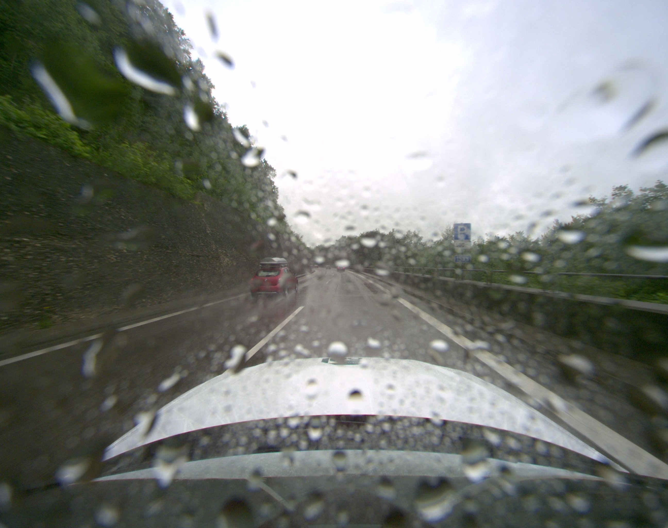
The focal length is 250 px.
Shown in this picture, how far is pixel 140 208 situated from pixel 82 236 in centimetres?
310

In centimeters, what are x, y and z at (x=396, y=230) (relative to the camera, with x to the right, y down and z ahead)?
(1025, -563, 4442)

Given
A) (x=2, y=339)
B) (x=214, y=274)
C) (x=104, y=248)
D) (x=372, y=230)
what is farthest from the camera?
(x=372, y=230)

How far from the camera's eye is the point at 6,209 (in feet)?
19.3

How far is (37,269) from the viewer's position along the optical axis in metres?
6.16

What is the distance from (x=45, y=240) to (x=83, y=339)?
10.7 ft

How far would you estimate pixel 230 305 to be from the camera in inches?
381

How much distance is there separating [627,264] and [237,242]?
2607 centimetres

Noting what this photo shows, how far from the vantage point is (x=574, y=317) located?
414cm

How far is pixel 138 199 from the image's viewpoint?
33.5 feet

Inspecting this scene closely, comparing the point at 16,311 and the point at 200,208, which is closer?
the point at 16,311

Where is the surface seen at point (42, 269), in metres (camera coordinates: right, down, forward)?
(-7.41, 0.16, 6.25)

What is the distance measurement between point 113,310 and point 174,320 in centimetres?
243

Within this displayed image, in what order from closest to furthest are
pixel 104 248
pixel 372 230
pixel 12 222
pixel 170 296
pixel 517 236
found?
pixel 12 222, pixel 104 248, pixel 170 296, pixel 517 236, pixel 372 230

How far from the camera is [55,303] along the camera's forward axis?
20.4ft

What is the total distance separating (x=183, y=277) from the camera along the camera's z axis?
37.3 ft

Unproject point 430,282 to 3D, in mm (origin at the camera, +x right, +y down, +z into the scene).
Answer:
(3368, 715, 9166)

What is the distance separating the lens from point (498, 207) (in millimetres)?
8390

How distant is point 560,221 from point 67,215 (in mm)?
48466

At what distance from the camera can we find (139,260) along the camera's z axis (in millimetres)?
9268

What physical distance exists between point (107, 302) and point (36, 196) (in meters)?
3.21

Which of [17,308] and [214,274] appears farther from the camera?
[214,274]

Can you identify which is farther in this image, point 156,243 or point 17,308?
point 156,243
